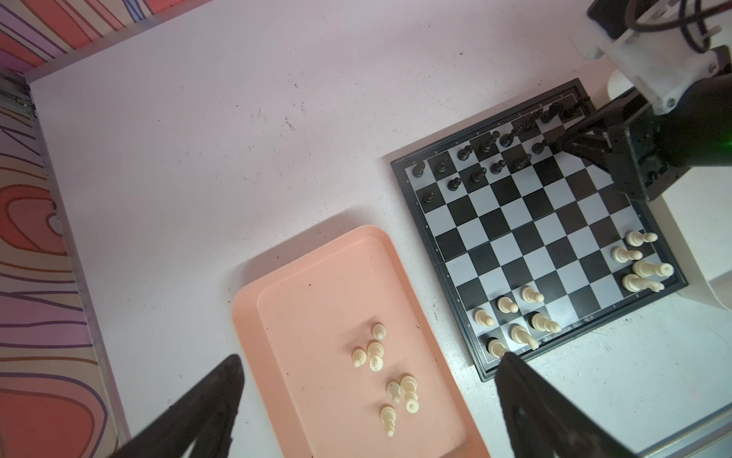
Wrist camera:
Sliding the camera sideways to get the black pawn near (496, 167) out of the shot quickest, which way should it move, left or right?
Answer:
left
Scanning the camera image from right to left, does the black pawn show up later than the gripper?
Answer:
no
